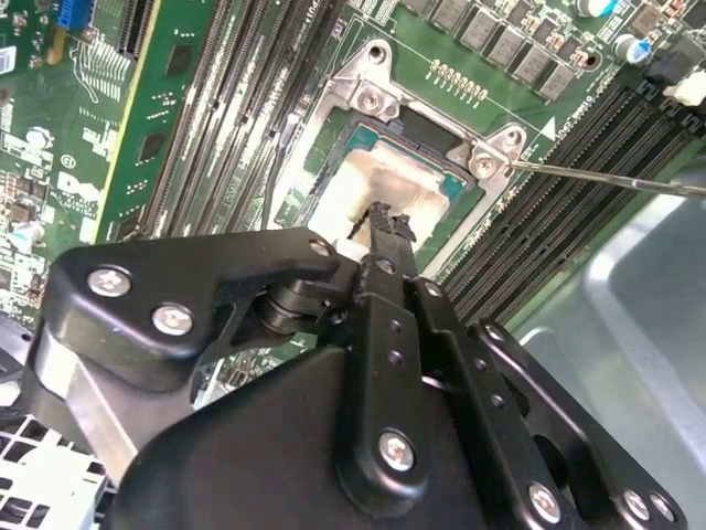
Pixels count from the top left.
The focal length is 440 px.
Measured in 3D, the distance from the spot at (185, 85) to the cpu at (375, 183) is 70 mm.
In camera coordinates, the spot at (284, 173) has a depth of 162 mm.
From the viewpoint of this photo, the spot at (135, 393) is 64 mm away.
